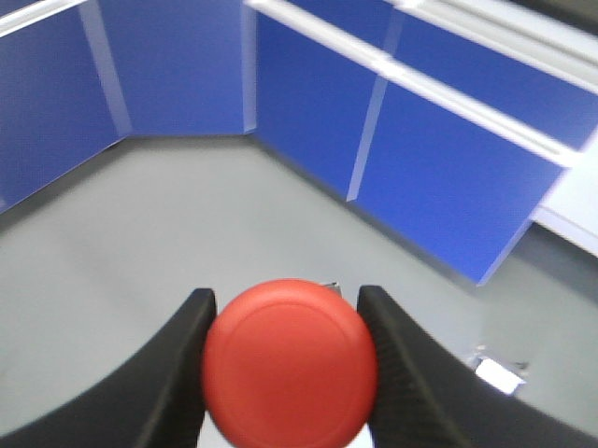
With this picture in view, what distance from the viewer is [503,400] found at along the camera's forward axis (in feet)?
0.242

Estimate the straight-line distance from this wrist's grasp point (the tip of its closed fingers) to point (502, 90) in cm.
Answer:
83.0

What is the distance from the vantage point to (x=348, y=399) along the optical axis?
71 millimetres

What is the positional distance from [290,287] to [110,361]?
110.1 centimetres

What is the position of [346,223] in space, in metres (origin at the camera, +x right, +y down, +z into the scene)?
(0.164, 0.057, 1.309)

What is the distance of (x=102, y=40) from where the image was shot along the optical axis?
1153 millimetres

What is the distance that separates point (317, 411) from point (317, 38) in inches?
41.37

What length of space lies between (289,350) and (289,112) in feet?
3.965

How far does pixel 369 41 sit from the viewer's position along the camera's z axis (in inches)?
37.59

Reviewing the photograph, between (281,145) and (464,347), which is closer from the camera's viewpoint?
(464,347)

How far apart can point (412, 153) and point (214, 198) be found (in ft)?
1.956

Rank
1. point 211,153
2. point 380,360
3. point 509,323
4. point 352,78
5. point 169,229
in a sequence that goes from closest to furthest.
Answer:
point 380,360, point 352,78, point 509,323, point 169,229, point 211,153

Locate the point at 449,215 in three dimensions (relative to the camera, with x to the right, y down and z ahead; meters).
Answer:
(0.377, 0.027, 1.082)

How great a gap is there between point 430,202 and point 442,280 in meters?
0.239

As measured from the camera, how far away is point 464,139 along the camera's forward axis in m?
0.933

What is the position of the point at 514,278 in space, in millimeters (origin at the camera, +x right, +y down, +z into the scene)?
(589, 196, 1213)

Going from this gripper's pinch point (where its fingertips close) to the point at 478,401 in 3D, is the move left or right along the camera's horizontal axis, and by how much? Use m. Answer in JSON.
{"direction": "right", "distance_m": 0.029}

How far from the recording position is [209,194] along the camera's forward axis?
53.92 inches

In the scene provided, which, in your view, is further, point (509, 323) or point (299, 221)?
point (299, 221)

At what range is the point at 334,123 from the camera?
116.9cm

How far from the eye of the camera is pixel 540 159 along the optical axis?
850mm

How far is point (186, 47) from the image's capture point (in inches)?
46.56

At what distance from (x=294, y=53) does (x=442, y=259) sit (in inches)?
25.25

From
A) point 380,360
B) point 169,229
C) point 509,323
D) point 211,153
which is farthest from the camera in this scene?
point 211,153

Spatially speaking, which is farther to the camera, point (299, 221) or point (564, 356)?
point (299, 221)

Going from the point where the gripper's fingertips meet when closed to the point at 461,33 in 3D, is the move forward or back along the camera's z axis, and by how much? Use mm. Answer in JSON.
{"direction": "forward", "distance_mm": 680}

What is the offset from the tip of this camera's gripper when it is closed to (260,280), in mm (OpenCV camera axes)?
(-73, 170, 1075)
